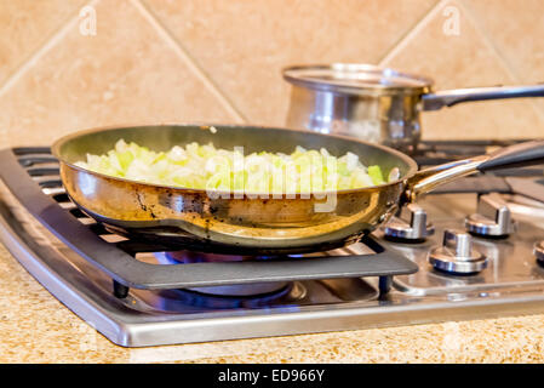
<question>camera to the saucepan lid distance pls
Use cm. Leave out the unit.</question>
<answer>124.5</answer>
<question>Say whether the stove control knob seen at (x=457, y=255) sits closer to the lens than the point at (x=350, y=6) does.</question>
<answer>Yes</answer>
<question>If I drew a straight line from the saucepan lid seen at (x=356, y=79) to the gas burner seen at (x=230, y=300), how long would it be? Use cm. Leave out the unit.</question>
<answer>44.6</answer>
